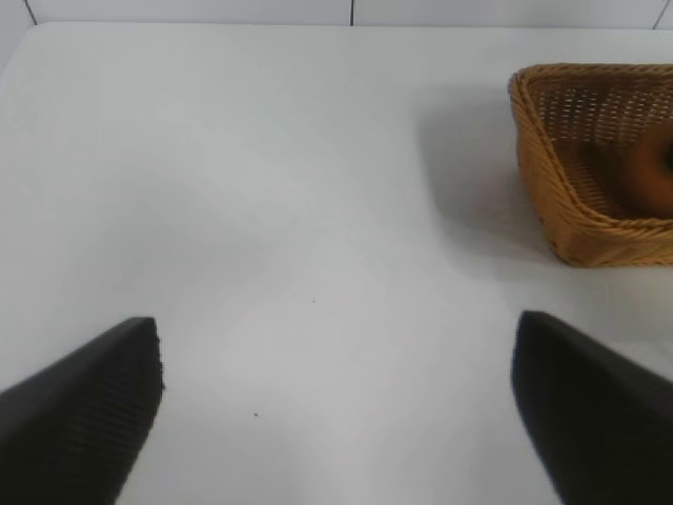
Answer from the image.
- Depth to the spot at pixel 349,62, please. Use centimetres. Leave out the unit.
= 63.1
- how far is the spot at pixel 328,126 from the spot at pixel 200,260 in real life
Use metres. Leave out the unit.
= 0.203
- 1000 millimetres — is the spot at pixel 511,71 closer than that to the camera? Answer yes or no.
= Yes
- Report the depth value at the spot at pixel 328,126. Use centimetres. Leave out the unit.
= 55.8
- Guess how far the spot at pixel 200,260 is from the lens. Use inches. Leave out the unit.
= 17.5
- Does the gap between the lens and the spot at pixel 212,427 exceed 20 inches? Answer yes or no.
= No
